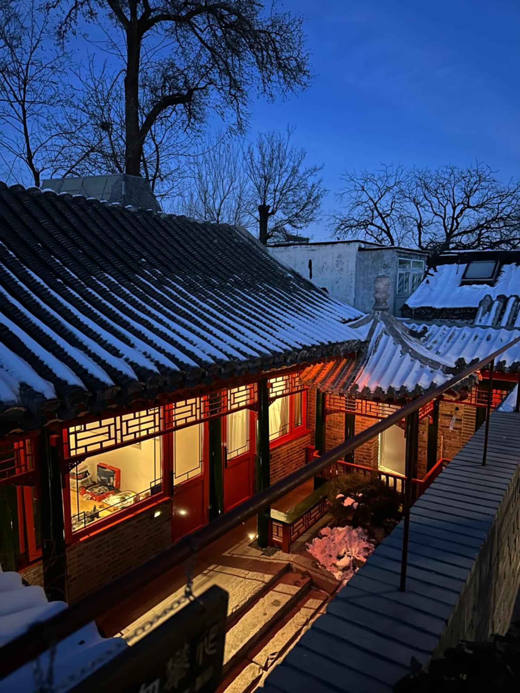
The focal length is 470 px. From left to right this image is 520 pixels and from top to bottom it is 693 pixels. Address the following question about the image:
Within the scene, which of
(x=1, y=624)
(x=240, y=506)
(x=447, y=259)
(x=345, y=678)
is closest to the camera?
(x=240, y=506)

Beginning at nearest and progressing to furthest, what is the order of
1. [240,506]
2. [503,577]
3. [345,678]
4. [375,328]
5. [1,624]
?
1. [240,506]
2. [345,678]
3. [1,624]
4. [503,577]
5. [375,328]

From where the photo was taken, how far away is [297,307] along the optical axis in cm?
773

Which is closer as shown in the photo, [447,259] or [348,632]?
[348,632]

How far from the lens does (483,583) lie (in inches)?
116

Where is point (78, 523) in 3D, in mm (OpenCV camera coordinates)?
(-2147, 2089, 5609)

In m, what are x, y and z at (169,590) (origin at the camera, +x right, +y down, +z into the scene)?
(-1.14, 3.07, 5.95)

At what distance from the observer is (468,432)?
9.11 meters

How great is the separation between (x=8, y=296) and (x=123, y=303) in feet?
4.00

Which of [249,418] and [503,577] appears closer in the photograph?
[503,577]

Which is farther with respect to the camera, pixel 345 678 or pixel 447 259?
pixel 447 259

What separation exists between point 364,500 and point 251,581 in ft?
6.42

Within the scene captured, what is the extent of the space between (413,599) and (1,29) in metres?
17.4

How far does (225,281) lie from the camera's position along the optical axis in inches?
287

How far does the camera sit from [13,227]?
5484 mm

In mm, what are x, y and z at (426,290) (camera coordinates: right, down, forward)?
(4677, -1566, 13344)

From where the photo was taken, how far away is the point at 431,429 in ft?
29.8

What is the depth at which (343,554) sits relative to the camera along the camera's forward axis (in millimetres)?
6539

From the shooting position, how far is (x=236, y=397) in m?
6.63

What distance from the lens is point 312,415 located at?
32.6ft

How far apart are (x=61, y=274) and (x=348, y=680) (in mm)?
4706

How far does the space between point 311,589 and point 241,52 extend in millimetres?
15295

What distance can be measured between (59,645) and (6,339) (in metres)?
2.25
